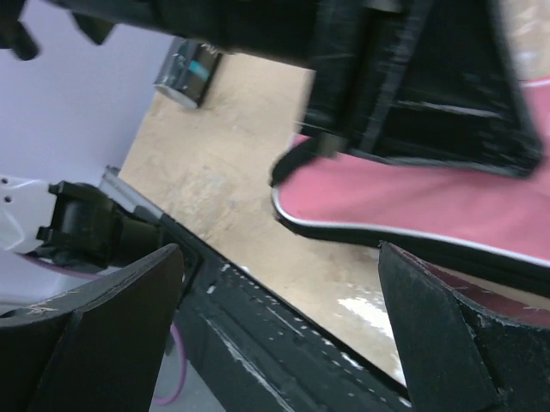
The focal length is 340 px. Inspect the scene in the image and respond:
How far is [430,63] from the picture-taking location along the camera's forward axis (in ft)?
0.375

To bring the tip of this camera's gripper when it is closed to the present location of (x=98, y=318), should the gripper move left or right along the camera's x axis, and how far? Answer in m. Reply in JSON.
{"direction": "left", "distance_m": 0.043}

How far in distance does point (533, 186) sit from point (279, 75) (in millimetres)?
301

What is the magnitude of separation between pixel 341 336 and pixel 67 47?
0.606m

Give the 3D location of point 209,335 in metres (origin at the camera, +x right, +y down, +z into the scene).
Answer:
(-0.074, 0.126, 0.343)

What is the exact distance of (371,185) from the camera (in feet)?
0.762

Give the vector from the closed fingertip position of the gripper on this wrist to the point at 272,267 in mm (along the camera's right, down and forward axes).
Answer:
(-7, 36, 174)

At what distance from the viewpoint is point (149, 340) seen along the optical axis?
113 millimetres

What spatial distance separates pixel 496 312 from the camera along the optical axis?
7.4cm

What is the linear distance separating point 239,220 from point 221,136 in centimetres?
13.3

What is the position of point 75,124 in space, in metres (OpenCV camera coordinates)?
(-0.364, -0.154, 0.589)

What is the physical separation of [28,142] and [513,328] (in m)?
0.692

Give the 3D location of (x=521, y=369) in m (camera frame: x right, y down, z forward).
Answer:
(0.043, 0.029, 0.061)

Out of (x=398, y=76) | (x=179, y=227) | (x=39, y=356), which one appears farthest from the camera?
(x=179, y=227)

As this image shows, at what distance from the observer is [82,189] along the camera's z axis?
353 mm

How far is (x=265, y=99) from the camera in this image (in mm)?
403

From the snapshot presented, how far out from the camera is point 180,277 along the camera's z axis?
146 millimetres

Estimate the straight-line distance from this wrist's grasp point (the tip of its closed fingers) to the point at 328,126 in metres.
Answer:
0.062

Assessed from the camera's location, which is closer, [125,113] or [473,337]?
[473,337]

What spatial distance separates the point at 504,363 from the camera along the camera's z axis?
0.212ft

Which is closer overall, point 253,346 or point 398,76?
point 398,76

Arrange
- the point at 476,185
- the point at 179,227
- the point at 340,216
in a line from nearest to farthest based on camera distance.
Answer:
the point at 476,185, the point at 340,216, the point at 179,227

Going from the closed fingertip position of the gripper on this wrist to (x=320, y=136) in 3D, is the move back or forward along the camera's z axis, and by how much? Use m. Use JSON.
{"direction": "back", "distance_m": 0.040}

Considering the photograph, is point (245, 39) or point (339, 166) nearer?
point (245, 39)

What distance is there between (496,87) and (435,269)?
0.067 meters

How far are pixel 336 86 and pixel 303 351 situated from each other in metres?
0.228

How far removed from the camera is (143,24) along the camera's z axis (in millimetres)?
117
